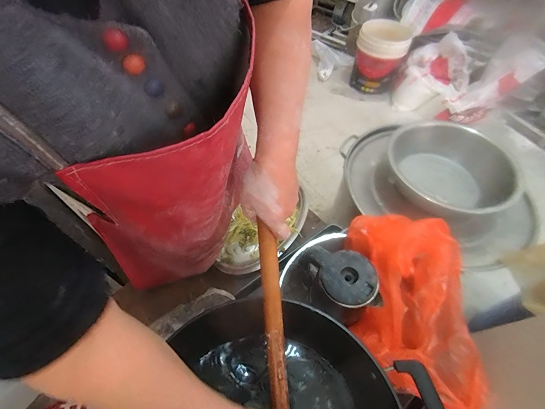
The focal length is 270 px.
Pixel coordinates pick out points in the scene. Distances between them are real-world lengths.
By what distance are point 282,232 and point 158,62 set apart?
0.238 metres

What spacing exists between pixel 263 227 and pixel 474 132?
2.457 ft

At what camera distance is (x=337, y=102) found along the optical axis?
5.459 ft

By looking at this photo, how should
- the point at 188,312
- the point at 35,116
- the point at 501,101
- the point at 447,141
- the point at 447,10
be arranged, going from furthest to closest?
the point at 501,101 → the point at 447,10 → the point at 447,141 → the point at 188,312 → the point at 35,116

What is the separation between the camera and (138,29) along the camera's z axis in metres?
0.164

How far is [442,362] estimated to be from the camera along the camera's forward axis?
0.432 m

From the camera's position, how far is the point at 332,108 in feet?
5.367

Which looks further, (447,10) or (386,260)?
(447,10)

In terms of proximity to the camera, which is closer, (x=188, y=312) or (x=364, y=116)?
(x=188, y=312)

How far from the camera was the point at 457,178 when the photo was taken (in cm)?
81.3

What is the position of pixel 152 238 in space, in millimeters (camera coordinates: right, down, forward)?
(-156, 44, 356)

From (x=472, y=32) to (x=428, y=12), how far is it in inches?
10.59

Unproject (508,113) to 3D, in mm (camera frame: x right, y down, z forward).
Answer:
(1369, -529, 1594)

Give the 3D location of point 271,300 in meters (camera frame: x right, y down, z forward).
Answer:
(-0.001, 0.132, 0.379)

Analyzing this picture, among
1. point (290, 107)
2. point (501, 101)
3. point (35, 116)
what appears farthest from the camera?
point (501, 101)

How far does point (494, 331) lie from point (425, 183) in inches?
17.05

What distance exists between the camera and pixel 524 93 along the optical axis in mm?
1539

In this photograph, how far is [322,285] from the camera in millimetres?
505

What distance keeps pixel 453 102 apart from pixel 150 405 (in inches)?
68.86

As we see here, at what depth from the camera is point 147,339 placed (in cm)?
29.9

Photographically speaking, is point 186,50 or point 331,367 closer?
point 186,50

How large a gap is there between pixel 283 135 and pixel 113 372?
0.963 feet

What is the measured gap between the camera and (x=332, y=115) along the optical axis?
63.99 inches
